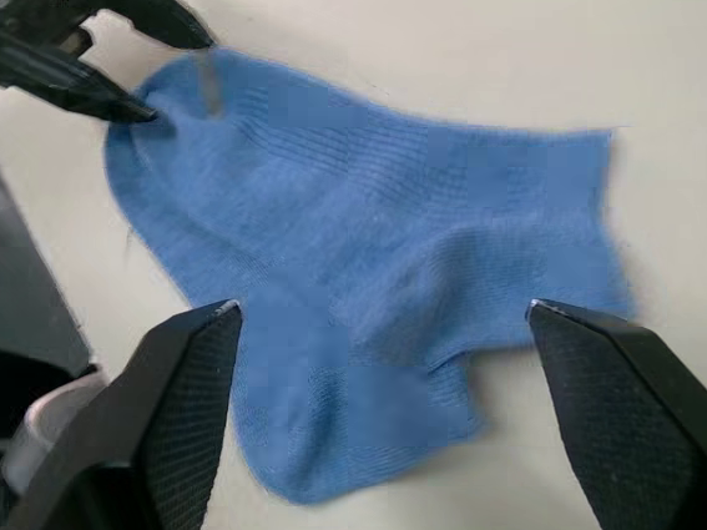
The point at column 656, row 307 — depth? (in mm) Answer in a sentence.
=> The z-distance from the camera to the point at column 656, row 307 is 138mm.
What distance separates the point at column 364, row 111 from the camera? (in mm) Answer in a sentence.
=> From where the picture was taken, the point at column 364, row 111 is about 202mm away.
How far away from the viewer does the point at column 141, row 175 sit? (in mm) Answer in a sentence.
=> The camera is separated from the point at column 141, row 175 by 242mm.
